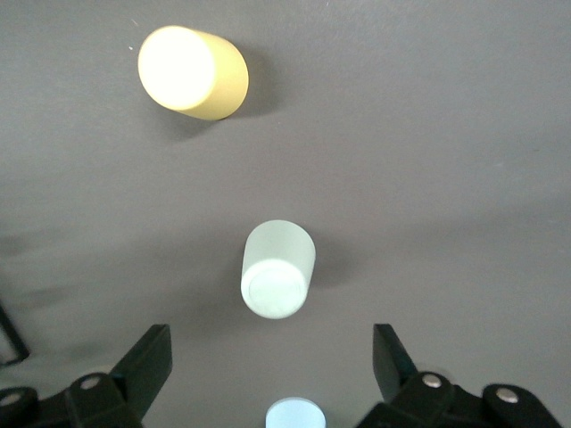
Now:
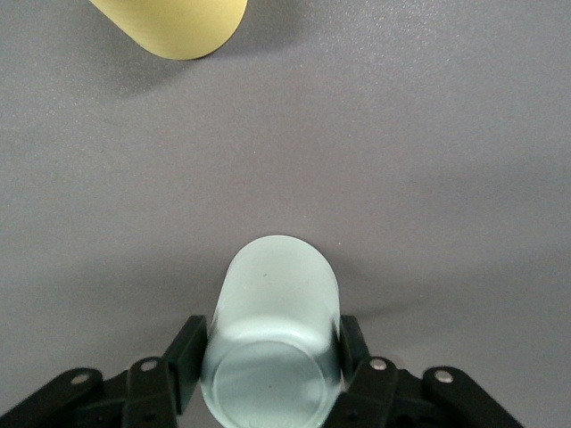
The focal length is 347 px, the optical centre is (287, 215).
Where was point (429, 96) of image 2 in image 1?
[357, 135]
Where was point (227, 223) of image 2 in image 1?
[241, 211]
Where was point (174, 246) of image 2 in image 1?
[211, 225]
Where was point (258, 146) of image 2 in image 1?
[258, 167]
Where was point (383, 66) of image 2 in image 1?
[329, 119]
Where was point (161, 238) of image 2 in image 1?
[203, 221]
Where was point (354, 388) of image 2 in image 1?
on the gripper
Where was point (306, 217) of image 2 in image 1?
[287, 206]
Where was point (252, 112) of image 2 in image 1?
[253, 147]
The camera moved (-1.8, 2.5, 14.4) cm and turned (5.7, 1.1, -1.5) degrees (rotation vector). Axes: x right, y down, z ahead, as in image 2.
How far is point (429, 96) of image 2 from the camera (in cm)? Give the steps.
Match in image 1: (357, 135)
Lens distortion: small
Corrected for the turn = (357, 135) rotated by (-5.7, -1.1, 1.5) degrees = (351, 173)
Disparity in x = 351 − 429 = -78 px
Pixels from centre = 351 − 287 = 64 px
Depth = (focal length × move right − pixels from centre × move ahead) ÷ disparity = (347 × (-1.8) − 64 × 14.4) ÷ (-78) = (-624.6 − 921.6) ÷ (-78) = -1546.2 ÷ (-78) = 19.8 cm
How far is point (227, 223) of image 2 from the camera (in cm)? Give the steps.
Match in image 1: (241, 211)
Lens distortion: small
Corrected for the turn = (241, 211) rotated by (-5.7, -1.1, 1.5) degrees = (234, 244)
Disparity in y = 244 − 223 = 21 px
Pixels from centre = 244 − 215 = 29 px
Depth = (focal length × move down − pixels from centre × move ahead) ÷ disparity = (347 × 2.5 − 29 × 14.4) ÷ 21 = (867.5 − 417.6) ÷ 21 = 449.9 ÷ 21 = 21.4 cm
